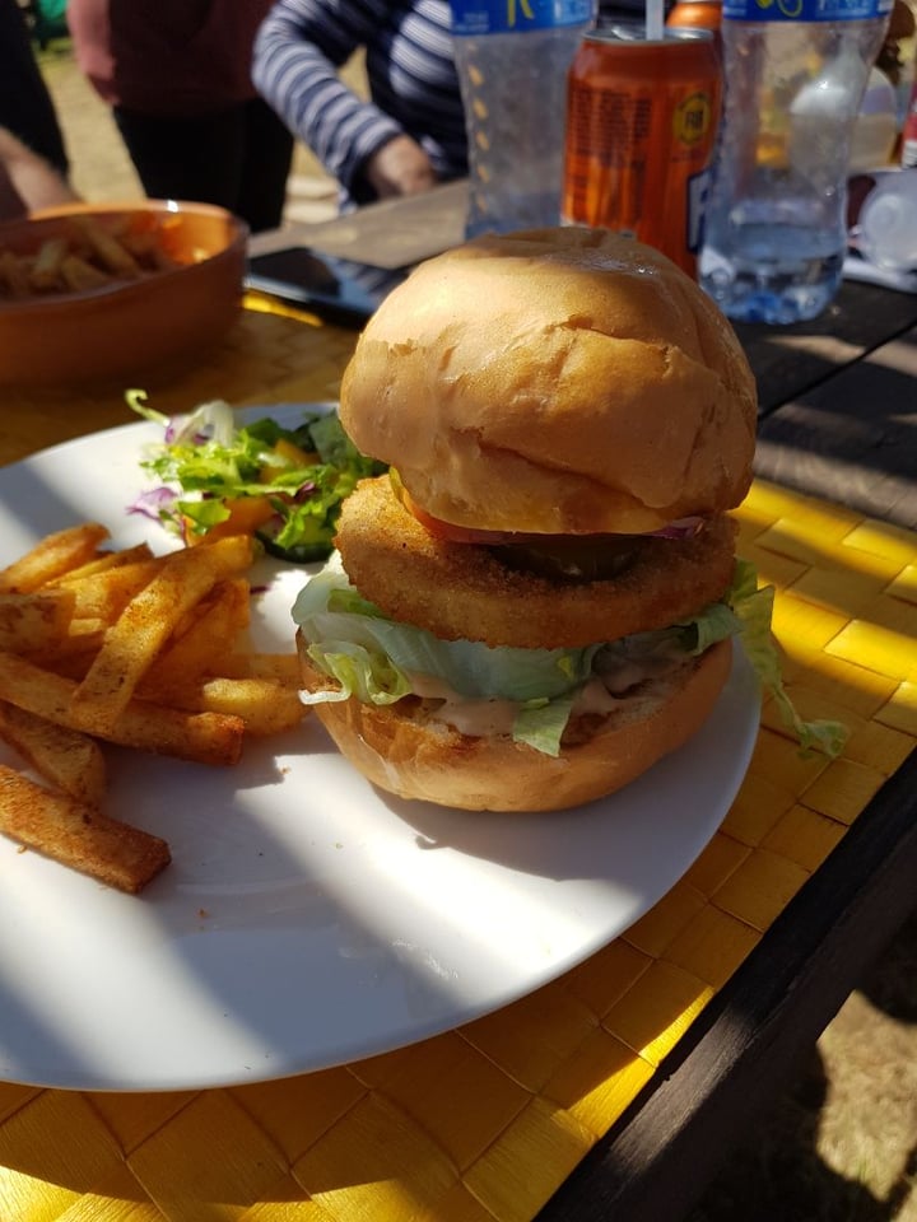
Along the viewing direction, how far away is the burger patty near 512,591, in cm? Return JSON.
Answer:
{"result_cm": 37.3}
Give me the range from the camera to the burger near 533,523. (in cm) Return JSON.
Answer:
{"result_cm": 35.9}
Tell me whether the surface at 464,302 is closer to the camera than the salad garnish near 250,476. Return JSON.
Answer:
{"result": true}
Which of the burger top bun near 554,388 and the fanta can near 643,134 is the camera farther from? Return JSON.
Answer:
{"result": "fanta can"}
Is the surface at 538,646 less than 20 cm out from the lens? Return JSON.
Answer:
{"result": false}
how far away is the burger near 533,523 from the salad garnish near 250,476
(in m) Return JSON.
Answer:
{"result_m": 0.198}
